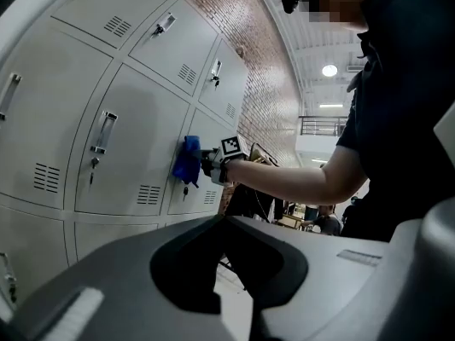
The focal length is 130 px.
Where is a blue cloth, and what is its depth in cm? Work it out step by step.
Position in the image: (186, 169)
Edge pixels: (185, 182), (189, 135)
Size in pixels = sqrt((189 - 185)**2 + (182 - 135)**2) = 47 px
Actual size ~ 16.7 cm
Distance from the camera = focal length * actual size / size in pixels = 130 * 16.7 / 47 = 46.2 cm
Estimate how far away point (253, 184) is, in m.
0.36
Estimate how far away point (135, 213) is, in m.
0.33
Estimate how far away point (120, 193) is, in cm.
30.2
